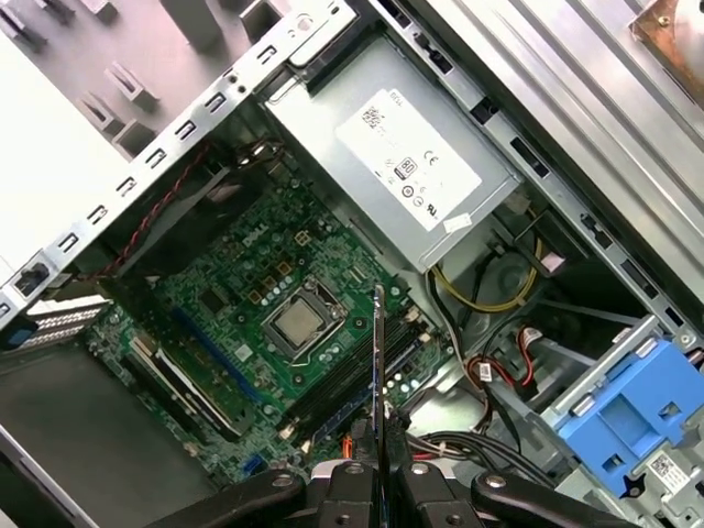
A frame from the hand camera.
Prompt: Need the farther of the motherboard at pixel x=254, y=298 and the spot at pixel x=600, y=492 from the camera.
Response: the motherboard at pixel x=254, y=298

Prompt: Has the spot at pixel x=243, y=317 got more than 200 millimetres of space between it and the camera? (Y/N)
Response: Y

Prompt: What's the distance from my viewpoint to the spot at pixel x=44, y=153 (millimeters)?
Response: 399 millimetres

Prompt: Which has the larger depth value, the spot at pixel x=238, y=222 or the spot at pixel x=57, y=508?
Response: the spot at pixel x=238, y=222

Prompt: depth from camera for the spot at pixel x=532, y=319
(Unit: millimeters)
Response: 361 millimetres

